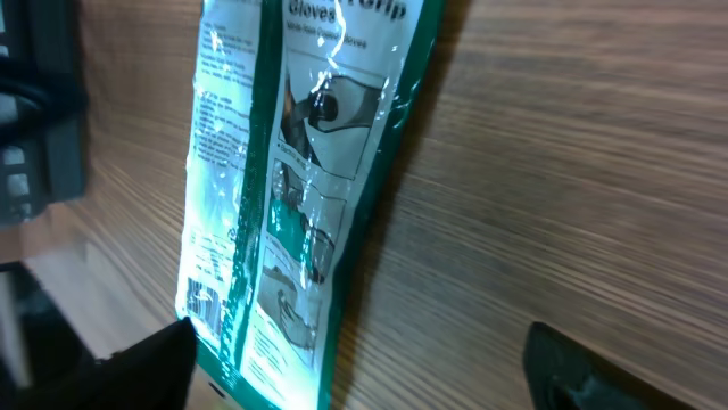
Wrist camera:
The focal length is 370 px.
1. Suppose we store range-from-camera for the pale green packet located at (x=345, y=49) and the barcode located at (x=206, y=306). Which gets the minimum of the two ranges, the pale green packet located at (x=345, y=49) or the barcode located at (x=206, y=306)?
The pale green packet.
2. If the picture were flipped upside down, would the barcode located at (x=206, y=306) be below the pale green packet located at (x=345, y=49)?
No.
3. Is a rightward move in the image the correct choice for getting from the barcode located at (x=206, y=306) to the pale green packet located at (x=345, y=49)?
Yes.
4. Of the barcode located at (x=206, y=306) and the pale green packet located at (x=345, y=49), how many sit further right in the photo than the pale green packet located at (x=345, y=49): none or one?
None.
